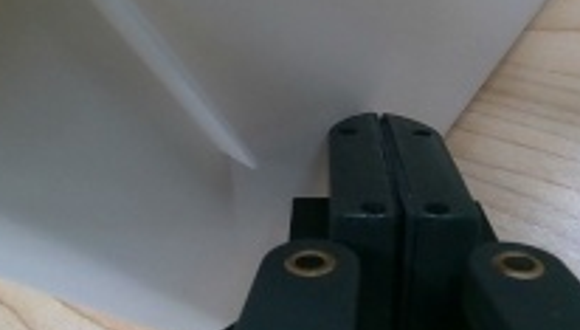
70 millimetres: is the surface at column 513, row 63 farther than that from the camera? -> yes
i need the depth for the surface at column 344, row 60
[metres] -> around 0.097 metres
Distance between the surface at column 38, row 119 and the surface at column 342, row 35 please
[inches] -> around 1.8 inches
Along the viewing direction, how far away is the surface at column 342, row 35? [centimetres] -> around 9.4 centimetres
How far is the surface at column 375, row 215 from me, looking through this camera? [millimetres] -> around 78 millimetres
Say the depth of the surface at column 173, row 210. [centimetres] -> around 9.2 centimetres
